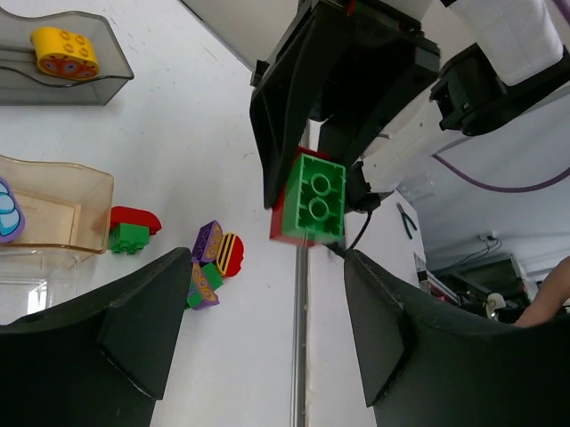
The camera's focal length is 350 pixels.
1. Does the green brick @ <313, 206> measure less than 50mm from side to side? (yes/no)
yes
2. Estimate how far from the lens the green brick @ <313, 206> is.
It's 213mm away.
